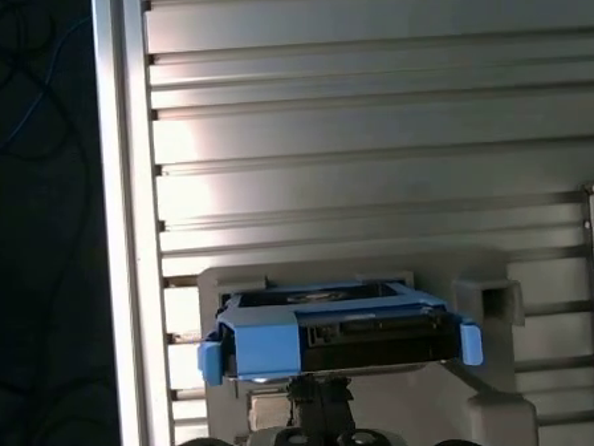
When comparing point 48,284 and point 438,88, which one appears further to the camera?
point 48,284

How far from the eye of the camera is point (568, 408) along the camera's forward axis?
381 millimetres

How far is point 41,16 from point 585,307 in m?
1.206

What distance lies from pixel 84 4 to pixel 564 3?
1069 mm

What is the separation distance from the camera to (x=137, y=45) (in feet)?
1.194

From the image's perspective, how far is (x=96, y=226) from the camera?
1.141 m

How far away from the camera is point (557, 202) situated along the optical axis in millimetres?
381

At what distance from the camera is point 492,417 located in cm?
23.2

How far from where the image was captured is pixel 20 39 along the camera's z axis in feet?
3.728

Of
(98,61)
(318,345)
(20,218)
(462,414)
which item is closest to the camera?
(318,345)

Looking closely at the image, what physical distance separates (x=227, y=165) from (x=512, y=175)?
0.670 feet

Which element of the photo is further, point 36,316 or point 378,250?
point 36,316

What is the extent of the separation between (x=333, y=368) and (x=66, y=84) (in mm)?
1125

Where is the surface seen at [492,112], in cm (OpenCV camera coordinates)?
(14.0, -8.0, 37.8)

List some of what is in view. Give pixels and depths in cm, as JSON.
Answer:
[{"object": "disk", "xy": [342, 335], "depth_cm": 21.9}, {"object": "grey holder", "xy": [500, 397], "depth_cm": 23.9}]

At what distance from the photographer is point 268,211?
0.370m

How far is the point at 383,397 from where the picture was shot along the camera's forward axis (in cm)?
36.2

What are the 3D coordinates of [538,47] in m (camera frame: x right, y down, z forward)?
(0.175, -0.127, 0.380)
